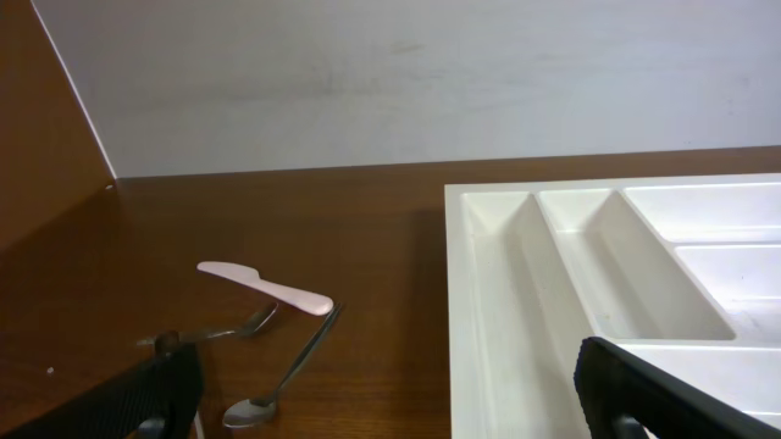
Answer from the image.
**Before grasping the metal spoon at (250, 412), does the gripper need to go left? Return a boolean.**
True

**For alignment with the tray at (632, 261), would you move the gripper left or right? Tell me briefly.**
Should be right.

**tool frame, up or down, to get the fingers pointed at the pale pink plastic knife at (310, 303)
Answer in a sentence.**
Shift down.

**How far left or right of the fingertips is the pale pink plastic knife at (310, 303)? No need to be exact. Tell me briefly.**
Roughly 7cm to the left.

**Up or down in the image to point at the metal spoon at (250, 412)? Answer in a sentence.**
That's a move down.

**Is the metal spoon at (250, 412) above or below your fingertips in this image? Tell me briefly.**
The metal spoon at (250, 412) appears below the fingertips in the image.

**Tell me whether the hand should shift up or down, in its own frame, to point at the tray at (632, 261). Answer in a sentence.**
You'd move down.

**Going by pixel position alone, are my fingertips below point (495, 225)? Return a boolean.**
True.

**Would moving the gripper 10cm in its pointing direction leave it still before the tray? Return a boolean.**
True

